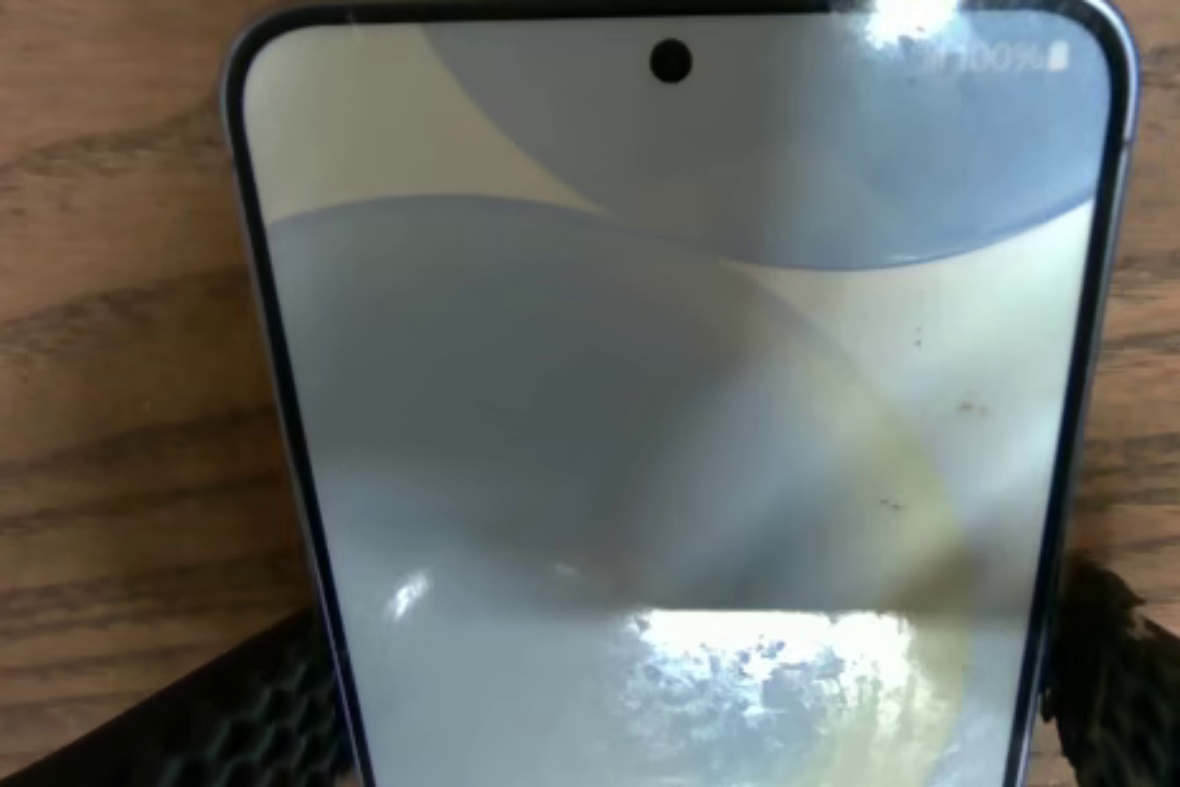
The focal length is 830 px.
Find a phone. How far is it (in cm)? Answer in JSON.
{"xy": [681, 232], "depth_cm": 7.3}
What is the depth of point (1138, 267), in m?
0.081
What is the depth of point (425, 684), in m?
0.090
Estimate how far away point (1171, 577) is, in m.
0.094
